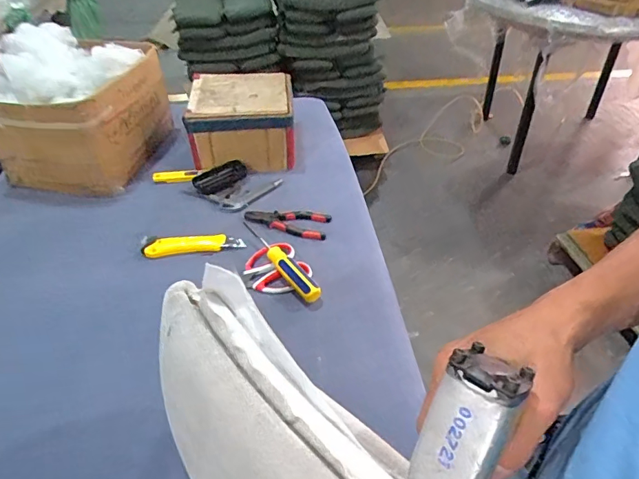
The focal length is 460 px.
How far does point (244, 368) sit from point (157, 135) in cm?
72.4

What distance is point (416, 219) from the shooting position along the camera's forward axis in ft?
6.722

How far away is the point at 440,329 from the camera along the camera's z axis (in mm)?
1556

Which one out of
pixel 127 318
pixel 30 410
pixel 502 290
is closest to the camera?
pixel 30 410

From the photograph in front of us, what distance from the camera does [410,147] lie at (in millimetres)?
2468

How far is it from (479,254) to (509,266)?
0.415 ft

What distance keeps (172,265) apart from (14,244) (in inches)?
11.09

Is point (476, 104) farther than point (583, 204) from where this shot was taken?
Yes

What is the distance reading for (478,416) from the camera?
0.252 meters

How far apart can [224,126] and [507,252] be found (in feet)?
4.464

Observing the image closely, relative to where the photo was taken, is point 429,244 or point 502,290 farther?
point 429,244

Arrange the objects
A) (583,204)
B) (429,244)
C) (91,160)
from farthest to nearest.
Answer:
1. (583,204)
2. (429,244)
3. (91,160)

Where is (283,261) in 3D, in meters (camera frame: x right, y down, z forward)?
(-0.056, 0.033, 0.712)

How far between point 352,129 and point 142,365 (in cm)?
187.2

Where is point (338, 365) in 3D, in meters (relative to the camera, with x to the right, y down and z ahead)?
(0.026, 0.170, 0.625)

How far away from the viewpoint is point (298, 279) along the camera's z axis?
0.695 metres

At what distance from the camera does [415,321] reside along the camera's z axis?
1.575m

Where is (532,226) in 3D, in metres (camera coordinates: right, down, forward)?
(0.901, -0.054, 1.958)

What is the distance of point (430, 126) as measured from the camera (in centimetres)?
255.5

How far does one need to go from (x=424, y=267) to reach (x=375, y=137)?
833mm

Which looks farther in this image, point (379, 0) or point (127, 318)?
point (379, 0)

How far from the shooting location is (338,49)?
202.7cm

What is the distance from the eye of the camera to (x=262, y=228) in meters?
0.829
